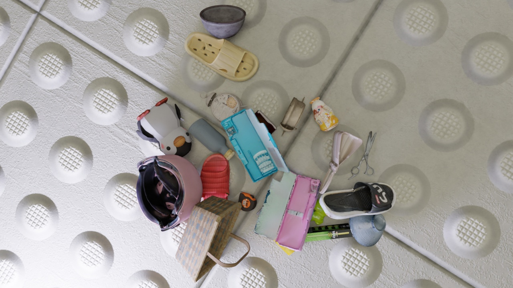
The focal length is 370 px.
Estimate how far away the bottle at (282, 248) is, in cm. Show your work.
Opposite edges: (257, 212), (290, 255)
Physical size parallel to the image plane ~ 17.3 cm
Size in pixels = sqrt((290 - 257)**2 + (255 - 212)**2) = 54 px
Depth = focal length * physical size / size in pixels = 370 * 17.3 / 54 = 118.5 cm
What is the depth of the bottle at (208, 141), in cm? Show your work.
Opposite edges: (192, 123), (232, 156)
Physical size parallel to the image plane ~ 16.9 cm
Size in pixels = sqrt((232 - 192)**2 + (156 - 123)**2) = 52 px
Depth = focal length * physical size / size in pixels = 370 * 16.9 / 52 = 120.2 cm
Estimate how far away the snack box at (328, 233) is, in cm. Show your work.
Opposite edges: (306, 236), (351, 231)
Physical size parallel to the image plane ~ 14.1 cm
Size in pixels = sqrt((351 - 306)**2 + (236 - 231)**2) = 45 px
Depth = focal length * physical size / size in pixels = 370 * 14.1 / 45 = 115.9 cm
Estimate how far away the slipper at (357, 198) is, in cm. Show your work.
Opposite edges: (320, 204), (395, 194)
Physical size parallel to the image plane ~ 22.5 cm
Size in pixels = sqrt((395 - 320)**2 + (204 - 194)**2) = 76 px
Depth = focal length * physical size / size in pixels = 370 * 22.5 / 76 = 109.5 cm
